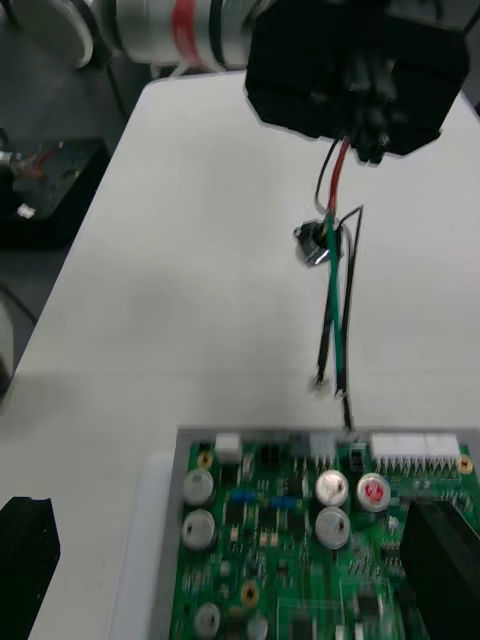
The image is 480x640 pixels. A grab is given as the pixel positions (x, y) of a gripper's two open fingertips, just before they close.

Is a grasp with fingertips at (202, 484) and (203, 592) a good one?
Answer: No

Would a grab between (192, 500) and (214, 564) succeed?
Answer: No

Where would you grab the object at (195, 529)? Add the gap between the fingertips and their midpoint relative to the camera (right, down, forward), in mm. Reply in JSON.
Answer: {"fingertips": [[162, 537], [243, 525]], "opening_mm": 47, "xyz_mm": [-18, 120, 222]}

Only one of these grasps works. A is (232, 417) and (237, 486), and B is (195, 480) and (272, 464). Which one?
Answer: A

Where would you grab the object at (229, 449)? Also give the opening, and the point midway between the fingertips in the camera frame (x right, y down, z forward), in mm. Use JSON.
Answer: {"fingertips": [[228, 425], [231, 477]], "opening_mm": 32, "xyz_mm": [-3, 81, 245]}

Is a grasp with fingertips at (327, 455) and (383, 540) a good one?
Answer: No

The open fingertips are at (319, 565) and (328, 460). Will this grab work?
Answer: Yes

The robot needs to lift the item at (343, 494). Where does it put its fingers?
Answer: [[323, 460], [337, 569]]

